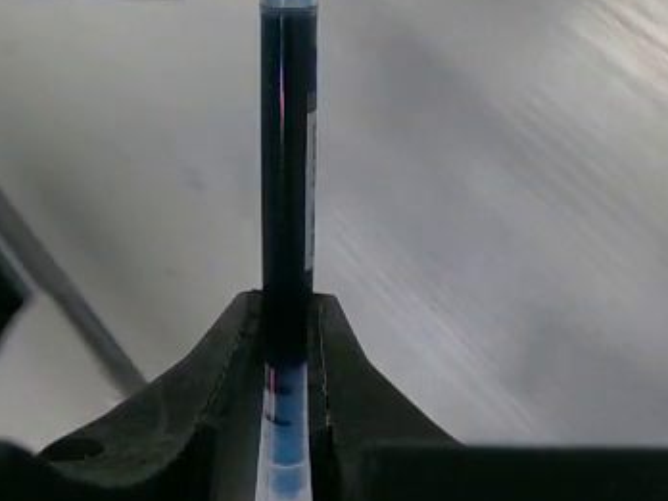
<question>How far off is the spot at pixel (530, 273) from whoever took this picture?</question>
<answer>23 cm.</answer>
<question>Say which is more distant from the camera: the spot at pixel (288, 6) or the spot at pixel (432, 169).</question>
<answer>The spot at pixel (432, 169).</answer>
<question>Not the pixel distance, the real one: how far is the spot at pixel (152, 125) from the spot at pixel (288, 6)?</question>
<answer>19 cm.</answer>
